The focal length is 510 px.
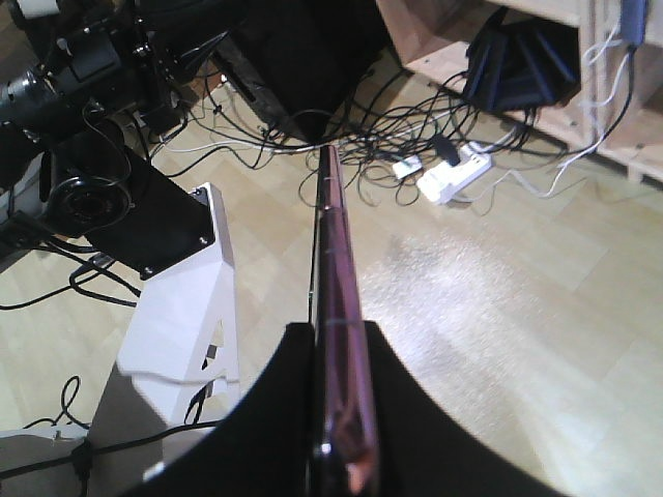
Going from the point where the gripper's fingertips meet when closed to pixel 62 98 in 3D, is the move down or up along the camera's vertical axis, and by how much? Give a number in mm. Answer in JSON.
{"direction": "up", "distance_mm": 124}

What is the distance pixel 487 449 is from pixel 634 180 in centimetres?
128.3

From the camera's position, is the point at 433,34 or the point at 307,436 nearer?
the point at 307,436

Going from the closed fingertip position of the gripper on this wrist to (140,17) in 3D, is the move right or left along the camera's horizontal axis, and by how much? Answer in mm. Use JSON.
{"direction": "left", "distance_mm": 138}

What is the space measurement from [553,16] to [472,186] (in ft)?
1.64

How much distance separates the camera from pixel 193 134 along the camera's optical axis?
1.88 metres

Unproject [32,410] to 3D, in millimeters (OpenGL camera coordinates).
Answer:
(-871, -524, -1492)

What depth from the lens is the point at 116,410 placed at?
1.838 feet

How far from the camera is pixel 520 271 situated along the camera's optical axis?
3.835ft

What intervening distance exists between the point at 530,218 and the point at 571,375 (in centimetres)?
37.3

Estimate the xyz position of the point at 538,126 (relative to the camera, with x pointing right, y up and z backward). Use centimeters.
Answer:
(48.3, 24.4, -121.4)

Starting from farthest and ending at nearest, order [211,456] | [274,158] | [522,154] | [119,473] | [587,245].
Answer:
[274,158] > [522,154] > [587,245] > [119,473] > [211,456]

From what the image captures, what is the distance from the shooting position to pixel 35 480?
19.91 inches

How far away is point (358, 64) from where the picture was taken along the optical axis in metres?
1.62

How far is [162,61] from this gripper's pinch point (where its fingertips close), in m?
0.32

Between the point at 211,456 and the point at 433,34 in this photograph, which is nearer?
the point at 211,456

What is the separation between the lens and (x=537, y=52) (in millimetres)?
1145

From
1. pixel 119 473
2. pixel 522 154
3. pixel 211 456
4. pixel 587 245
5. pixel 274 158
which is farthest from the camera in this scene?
pixel 274 158

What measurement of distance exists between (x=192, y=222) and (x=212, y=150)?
4.388 ft

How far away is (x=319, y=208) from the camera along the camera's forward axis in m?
0.16

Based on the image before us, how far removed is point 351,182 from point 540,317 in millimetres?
635

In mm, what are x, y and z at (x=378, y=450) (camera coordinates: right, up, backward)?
(6, -29, -69)

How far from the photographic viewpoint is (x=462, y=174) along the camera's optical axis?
1330 mm

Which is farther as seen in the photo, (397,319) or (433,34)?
(433,34)

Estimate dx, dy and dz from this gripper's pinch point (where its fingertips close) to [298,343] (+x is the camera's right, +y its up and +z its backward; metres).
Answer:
(-0.007, 0.008, 0.019)

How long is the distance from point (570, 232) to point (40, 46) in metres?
1.10

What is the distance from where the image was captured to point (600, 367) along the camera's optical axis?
1.02 metres
